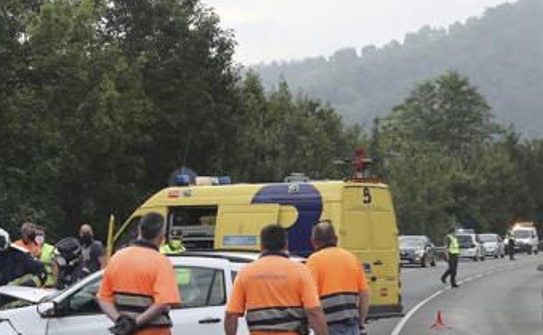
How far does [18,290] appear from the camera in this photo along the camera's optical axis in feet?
51.4

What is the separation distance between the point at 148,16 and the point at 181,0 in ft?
4.41

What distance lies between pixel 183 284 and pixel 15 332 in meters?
1.74

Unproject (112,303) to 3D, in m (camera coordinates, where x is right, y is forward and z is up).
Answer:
(-1.07, 9.98, -0.92)

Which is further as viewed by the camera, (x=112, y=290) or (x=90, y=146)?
(x=90, y=146)

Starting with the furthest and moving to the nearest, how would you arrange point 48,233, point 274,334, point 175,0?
point 175,0 > point 48,233 > point 274,334

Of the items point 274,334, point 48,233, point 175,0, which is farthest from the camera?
point 175,0

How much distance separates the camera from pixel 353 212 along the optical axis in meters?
22.4

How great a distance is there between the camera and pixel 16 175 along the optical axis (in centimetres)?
4201

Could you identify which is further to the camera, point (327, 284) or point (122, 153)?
point (122, 153)

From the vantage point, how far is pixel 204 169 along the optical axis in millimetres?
53423

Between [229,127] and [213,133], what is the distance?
2.33 feet

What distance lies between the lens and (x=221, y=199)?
23.8 meters

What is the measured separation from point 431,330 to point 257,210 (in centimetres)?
458

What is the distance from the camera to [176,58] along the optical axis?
52.8m

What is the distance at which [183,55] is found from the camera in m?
52.9

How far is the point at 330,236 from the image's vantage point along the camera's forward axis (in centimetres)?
1126

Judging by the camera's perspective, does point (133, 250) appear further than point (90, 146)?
No

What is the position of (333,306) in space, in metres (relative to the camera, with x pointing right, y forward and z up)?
(0.47, 11.04, -1.04)

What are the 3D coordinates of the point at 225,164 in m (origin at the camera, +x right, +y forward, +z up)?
(-1.68, 53.60, 0.11)

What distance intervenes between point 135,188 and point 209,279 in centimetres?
3754

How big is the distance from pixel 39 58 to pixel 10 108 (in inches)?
292

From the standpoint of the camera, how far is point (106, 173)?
162 ft
